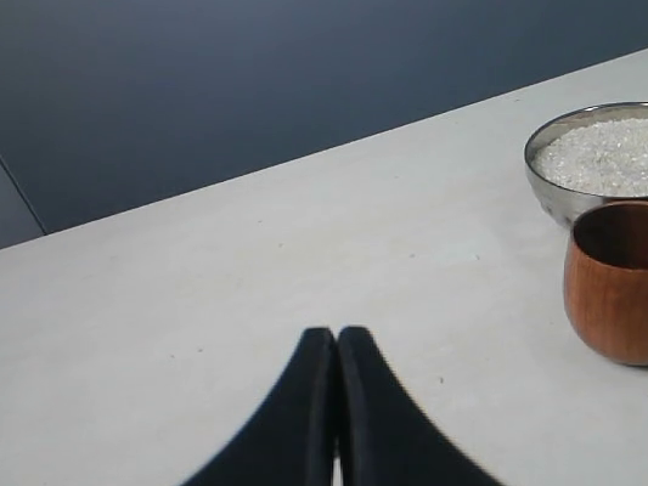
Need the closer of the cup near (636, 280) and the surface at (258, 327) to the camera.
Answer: The cup near (636, 280).
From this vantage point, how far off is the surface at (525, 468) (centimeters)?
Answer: 31.9 cm.
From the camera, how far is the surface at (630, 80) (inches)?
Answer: 25.3 in.
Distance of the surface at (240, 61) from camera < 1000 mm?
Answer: Yes.
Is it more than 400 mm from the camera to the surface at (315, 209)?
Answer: Yes.
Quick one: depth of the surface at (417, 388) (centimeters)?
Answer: 37.6 cm.
